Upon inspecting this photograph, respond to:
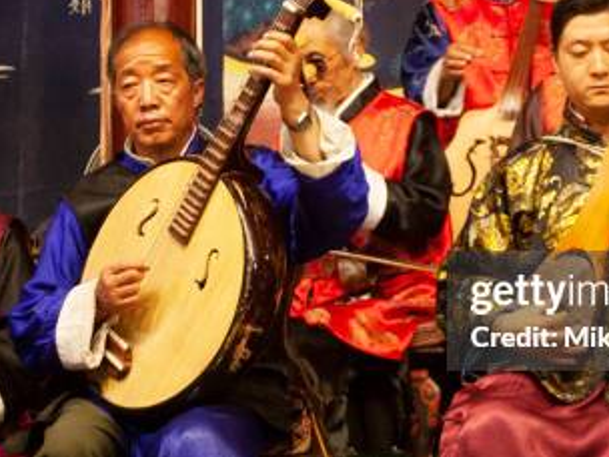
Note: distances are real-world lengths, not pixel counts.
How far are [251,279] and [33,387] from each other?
113 cm

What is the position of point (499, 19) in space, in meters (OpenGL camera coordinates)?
(0.62, 0.67, -5.64)

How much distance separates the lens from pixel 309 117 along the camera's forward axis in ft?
12.6

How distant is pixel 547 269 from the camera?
4.01 metres

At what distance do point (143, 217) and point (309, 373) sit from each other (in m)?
1.00

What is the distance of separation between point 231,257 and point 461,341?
25.0 inches

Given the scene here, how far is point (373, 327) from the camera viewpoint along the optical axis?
5.13 metres

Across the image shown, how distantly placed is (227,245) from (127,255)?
29 centimetres

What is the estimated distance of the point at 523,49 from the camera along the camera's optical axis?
542cm

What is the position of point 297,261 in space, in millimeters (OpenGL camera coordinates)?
(-16, -75, -4060)

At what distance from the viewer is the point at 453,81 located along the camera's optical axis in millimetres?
5645

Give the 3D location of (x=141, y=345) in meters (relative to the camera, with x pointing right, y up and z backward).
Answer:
(-0.35, -0.25, -3.88)

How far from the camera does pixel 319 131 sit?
387cm

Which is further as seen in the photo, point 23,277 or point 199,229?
point 23,277

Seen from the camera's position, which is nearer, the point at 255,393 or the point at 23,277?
the point at 255,393

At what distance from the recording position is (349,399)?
5.21 meters

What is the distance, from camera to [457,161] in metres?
5.61

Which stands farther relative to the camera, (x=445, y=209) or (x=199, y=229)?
(x=445, y=209)

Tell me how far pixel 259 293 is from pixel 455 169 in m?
1.96

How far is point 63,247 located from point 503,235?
1.03 meters

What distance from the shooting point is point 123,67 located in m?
4.14
